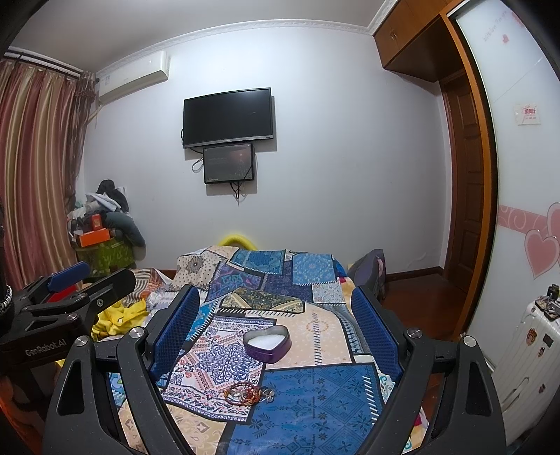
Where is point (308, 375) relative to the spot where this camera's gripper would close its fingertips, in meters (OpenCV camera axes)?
(0.063, 0.215, 0.187)

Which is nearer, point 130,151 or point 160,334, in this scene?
point 160,334

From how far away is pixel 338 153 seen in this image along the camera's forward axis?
160.1cm

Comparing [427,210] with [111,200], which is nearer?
[111,200]

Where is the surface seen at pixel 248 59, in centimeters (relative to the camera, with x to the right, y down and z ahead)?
(-20.5, -148.7, 142.8)

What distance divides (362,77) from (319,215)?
4.382 feet

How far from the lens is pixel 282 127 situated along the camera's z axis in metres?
1.57

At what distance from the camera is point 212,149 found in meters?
1.55

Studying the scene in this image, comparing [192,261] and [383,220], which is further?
[383,220]

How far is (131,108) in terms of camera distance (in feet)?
4.99

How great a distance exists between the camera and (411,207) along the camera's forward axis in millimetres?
1684

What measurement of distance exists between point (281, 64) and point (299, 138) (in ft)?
2.32

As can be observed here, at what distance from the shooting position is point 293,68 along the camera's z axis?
1.44m

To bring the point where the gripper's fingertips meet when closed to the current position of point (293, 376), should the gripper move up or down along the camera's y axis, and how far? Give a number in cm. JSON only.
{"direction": "down", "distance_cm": 22.0}

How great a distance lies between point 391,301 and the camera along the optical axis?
1523mm

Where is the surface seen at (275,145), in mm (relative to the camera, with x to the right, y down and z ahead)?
(28, -674, 1602)

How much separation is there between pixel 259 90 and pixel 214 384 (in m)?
1.78

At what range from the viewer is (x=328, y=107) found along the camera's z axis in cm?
151.7

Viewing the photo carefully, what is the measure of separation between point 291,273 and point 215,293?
1.234 feet

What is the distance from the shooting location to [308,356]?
0.37 metres

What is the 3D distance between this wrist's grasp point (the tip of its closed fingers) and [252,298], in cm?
52.4

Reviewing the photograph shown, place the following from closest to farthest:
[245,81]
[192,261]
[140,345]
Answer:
[140,345], [192,261], [245,81]

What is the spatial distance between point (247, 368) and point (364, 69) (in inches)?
87.04

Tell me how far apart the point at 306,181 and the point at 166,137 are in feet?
4.16

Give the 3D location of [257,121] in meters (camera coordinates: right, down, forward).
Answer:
(-0.112, -0.838, 1.499)

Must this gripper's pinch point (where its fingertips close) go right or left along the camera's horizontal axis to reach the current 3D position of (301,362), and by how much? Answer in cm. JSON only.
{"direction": "right", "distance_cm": 5.4}

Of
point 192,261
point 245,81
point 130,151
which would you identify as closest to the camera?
point 192,261
